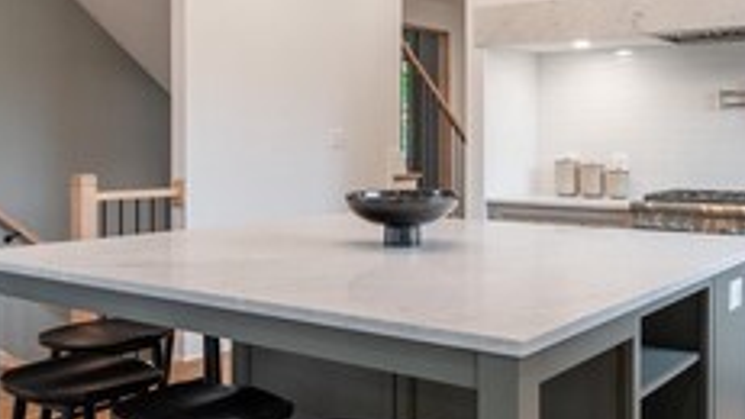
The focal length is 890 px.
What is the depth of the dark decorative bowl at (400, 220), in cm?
259.1
